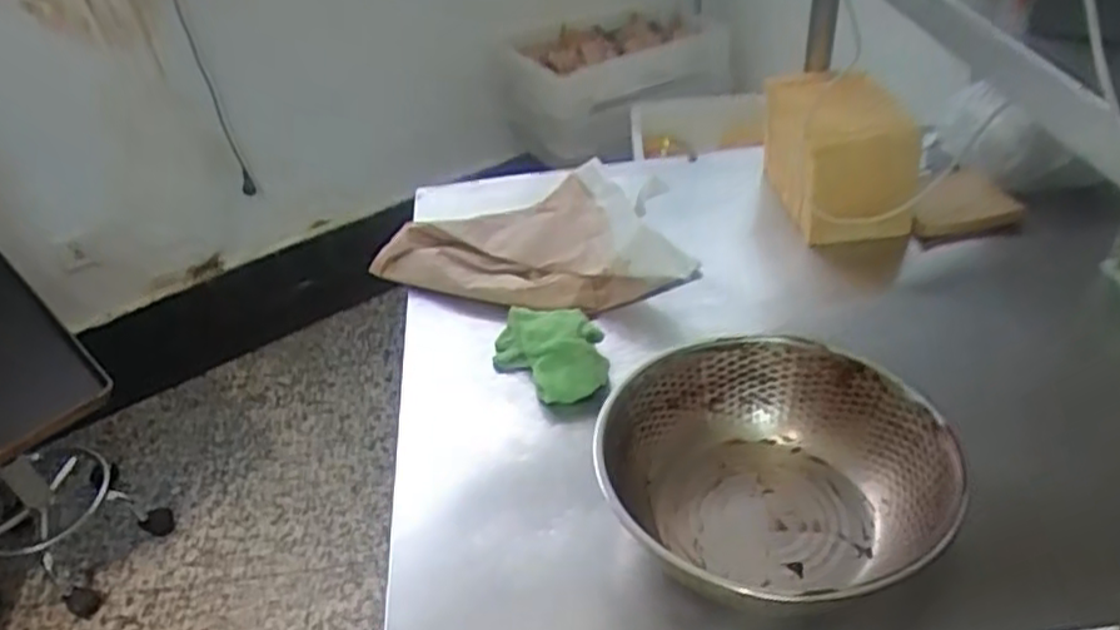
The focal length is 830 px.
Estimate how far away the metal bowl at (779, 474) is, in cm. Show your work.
Opposite edges: (595, 474), (966, 474)
Actual size: about 27.7 cm
Size in the image = 966 - 595 = 371 px
Distance from the camera = focal length * actual size / size in the image = 830 * 27.7 / 371 = 62.0 cm
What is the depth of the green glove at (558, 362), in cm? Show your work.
Opposite edges: (492, 360), (609, 361)
Actual size: about 11.3 cm
Size in the image = sqrt((609 - 492)^2 + (361 - 360)^2) = 117 px
Distance from the camera = focal length * actual size / size in the image = 830 * 11.3 / 117 = 80.2 cm
